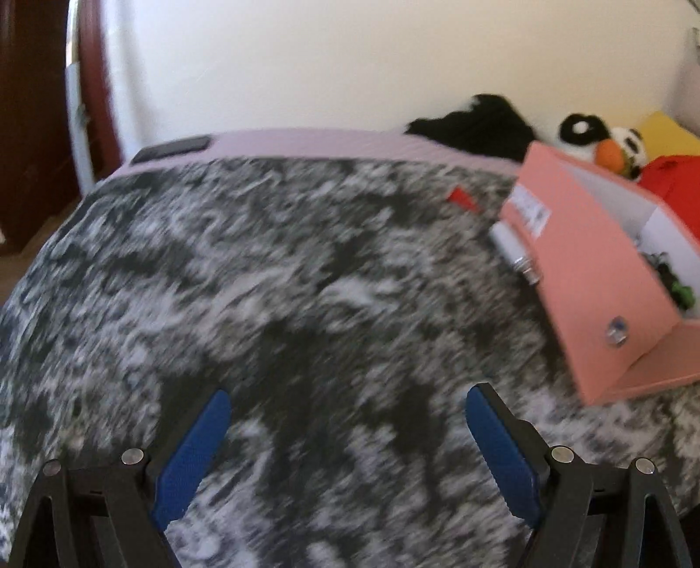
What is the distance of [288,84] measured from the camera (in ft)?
1.854

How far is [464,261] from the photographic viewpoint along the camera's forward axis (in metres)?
0.320

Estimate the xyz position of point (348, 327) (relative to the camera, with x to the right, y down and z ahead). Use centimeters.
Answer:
(0.4, 3.2, 25.9)

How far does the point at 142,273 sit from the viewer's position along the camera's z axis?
281 mm

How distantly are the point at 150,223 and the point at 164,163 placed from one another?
0.201 metres

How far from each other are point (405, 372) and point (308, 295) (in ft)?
0.375

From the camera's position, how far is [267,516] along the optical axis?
6.05 inches

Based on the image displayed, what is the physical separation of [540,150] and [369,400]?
0.346m

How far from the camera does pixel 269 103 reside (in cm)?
59.6

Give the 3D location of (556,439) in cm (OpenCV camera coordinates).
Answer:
(18.3, 12.8, 18.4)

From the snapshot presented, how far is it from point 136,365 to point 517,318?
37.4 centimetres

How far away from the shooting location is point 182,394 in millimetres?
205

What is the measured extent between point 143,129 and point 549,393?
1.025 meters

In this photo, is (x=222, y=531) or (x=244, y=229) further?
(x=244, y=229)

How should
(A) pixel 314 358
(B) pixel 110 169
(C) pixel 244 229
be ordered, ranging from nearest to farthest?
1. (A) pixel 314 358
2. (C) pixel 244 229
3. (B) pixel 110 169

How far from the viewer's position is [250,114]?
0.614m

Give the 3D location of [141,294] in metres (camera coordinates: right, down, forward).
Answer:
(-0.216, 0.003, 0.264)

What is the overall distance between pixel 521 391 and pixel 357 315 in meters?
0.167

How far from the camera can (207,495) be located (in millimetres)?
156

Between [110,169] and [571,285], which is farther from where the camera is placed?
[110,169]

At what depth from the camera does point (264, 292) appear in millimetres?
279

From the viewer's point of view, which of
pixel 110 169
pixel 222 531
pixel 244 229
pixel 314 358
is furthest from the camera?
pixel 110 169

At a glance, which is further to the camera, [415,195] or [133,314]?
[415,195]
